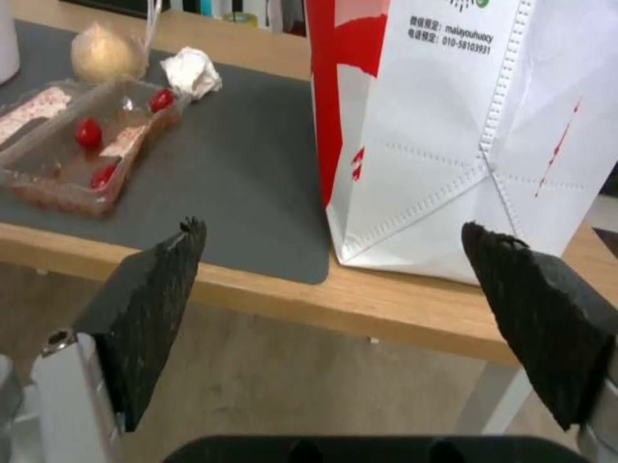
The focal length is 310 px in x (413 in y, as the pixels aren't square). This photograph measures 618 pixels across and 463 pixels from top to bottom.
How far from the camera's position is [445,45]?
21.9 centimetres

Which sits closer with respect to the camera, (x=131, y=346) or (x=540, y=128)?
(x=131, y=346)

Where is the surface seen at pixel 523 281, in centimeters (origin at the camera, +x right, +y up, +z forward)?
(6.5, -1.2, 9.5)

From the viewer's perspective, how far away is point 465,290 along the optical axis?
1.011 ft

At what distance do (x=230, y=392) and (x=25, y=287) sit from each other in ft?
2.75

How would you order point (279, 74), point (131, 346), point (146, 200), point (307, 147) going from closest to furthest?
point (131, 346)
point (146, 200)
point (307, 147)
point (279, 74)

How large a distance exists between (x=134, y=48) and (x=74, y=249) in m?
0.31

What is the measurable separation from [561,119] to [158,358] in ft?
0.94

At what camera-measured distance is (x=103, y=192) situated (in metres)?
0.28

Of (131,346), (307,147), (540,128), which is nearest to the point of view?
(131,346)

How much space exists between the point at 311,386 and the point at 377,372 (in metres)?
0.25

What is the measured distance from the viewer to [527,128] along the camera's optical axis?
9.27 inches

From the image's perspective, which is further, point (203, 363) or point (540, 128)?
point (203, 363)

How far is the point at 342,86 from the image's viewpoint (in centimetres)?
25.4

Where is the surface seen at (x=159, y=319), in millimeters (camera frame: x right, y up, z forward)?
(-45, -20, 92)

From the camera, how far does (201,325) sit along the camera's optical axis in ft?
3.71

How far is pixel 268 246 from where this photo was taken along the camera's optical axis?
1.000ft

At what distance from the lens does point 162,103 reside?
413 millimetres

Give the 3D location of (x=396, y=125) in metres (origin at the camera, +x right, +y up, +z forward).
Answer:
(0.067, 0.062, 0.243)

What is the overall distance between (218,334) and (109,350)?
1109mm

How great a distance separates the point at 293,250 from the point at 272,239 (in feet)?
0.08

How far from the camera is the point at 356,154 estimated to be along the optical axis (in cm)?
25.8
